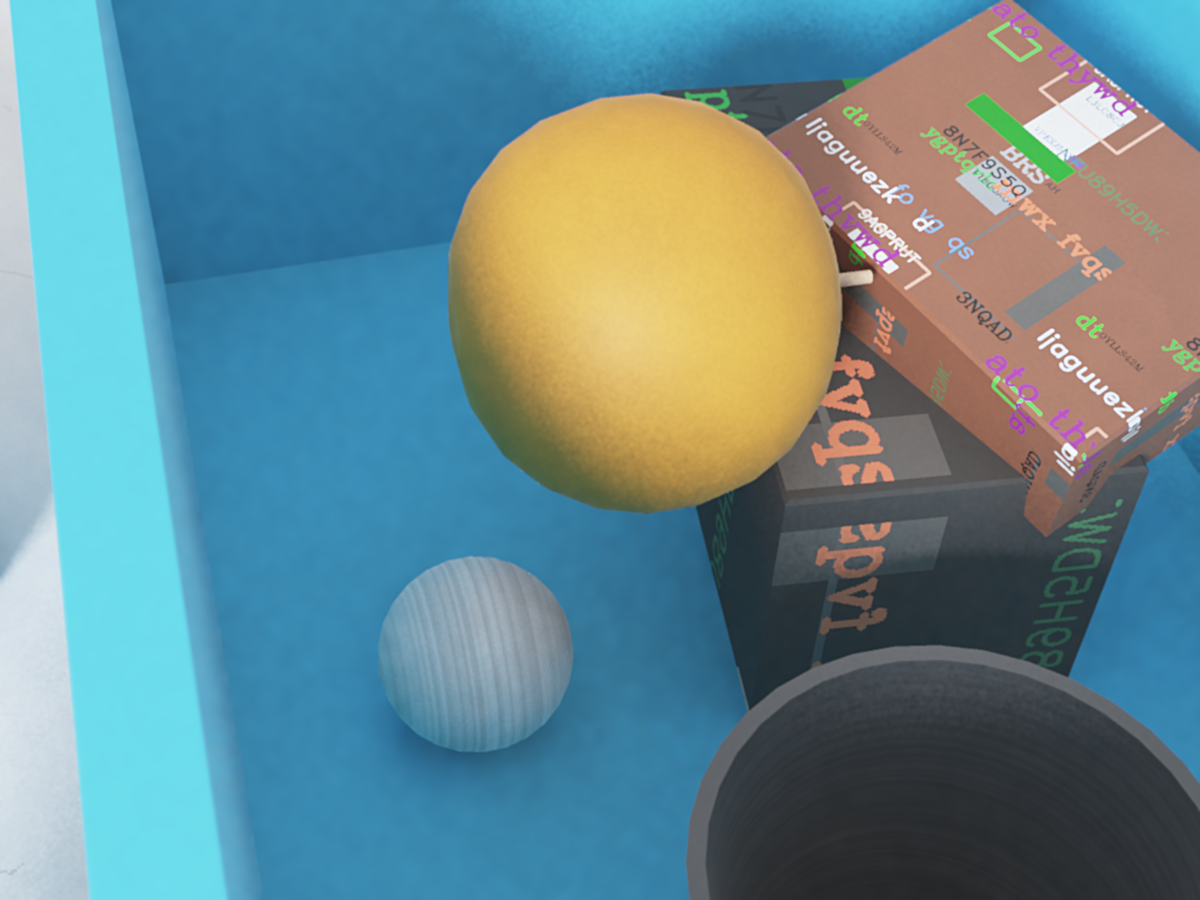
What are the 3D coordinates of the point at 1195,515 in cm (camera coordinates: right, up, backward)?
(14.2, -1.6, -42.7)

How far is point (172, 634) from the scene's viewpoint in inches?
7.34

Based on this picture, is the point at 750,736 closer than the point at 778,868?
Yes

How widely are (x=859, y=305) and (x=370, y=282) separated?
0.164 metres

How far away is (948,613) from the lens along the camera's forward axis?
362 millimetres

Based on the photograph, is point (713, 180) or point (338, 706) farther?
point (338, 706)

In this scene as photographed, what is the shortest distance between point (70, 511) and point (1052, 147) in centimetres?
22.8

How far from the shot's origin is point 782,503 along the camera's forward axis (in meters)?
0.331

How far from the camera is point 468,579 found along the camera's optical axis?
0.355 meters

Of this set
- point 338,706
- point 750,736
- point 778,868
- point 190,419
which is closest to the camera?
point 750,736

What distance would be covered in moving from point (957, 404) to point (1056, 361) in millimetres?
21

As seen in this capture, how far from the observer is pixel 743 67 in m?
0.467

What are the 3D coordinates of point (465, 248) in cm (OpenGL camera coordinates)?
(-2.3, 3.5, -30.9)

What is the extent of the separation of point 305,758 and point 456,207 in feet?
0.547

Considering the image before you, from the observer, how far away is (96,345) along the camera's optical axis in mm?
215

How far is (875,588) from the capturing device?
352 mm

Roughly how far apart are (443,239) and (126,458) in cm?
28.6

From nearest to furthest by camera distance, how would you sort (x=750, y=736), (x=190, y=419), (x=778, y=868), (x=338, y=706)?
(x=750, y=736), (x=778, y=868), (x=338, y=706), (x=190, y=419)

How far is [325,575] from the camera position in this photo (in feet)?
1.327

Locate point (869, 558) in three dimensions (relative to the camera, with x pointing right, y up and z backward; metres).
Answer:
(0.052, -0.021, -0.344)

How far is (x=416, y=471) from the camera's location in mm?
427

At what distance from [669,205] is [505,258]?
29 mm

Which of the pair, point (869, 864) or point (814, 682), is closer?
point (814, 682)
